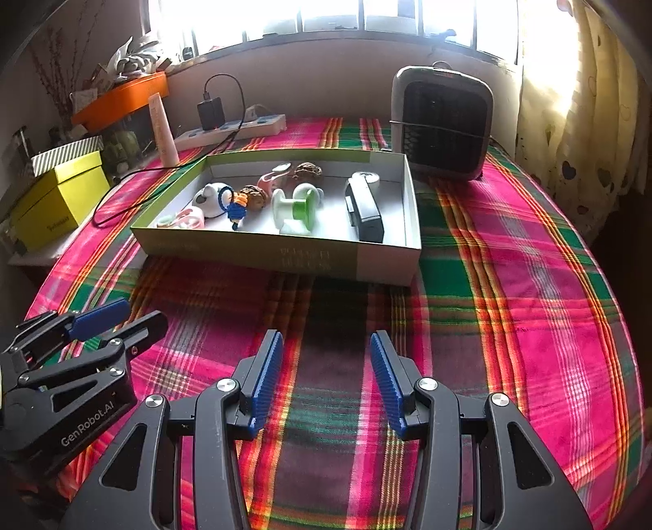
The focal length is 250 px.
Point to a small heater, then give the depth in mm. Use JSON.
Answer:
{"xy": [442, 126], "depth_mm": 212}

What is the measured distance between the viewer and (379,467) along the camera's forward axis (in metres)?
0.092

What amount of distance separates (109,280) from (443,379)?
29.7 cm

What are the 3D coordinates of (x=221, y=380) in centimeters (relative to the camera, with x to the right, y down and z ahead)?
(-3.7, 3.8, 7.8)

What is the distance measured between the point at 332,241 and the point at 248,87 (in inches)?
22.36

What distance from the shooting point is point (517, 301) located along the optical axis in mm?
145

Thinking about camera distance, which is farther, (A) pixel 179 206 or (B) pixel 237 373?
(A) pixel 179 206

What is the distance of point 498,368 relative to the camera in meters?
0.117

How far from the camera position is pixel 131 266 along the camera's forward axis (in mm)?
194

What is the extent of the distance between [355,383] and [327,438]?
1.32 inches

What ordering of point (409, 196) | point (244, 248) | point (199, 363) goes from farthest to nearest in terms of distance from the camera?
point (409, 196) → point (244, 248) → point (199, 363)

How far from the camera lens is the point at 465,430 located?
6.2 centimetres

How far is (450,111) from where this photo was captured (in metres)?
0.197

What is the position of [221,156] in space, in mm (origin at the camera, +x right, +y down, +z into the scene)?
(-127, -143, 265)

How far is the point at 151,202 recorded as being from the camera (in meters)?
0.278

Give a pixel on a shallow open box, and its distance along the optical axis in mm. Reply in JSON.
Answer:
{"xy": [285, 257], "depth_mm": 162}

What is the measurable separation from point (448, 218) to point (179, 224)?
249 mm

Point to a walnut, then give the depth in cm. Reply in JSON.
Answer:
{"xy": [309, 169], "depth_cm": 22.9}

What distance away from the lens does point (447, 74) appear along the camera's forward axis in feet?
0.578

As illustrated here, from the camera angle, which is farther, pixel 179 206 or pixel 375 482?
pixel 179 206
